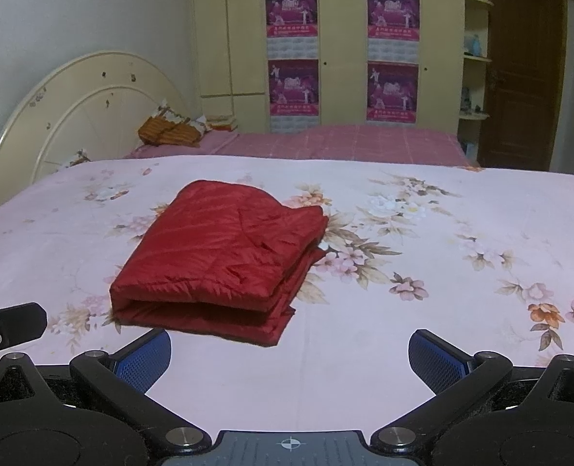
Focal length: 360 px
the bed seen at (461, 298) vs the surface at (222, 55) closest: The bed seen at (461, 298)
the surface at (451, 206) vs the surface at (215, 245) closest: The surface at (215, 245)
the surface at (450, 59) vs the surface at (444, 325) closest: The surface at (444, 325)
